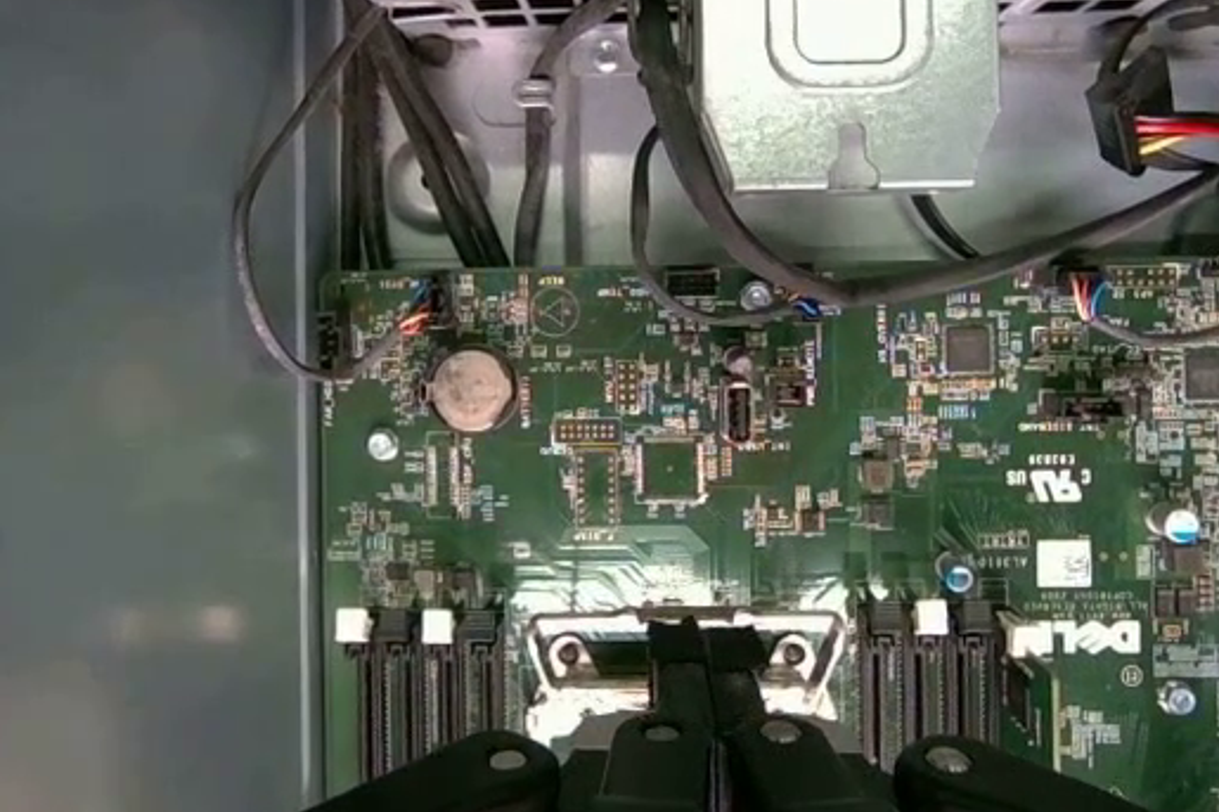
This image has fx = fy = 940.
Measured across, the coin battery comes to 2.2 centimetres.
The range from the camera to the coin battery is 22.9 centimetres.
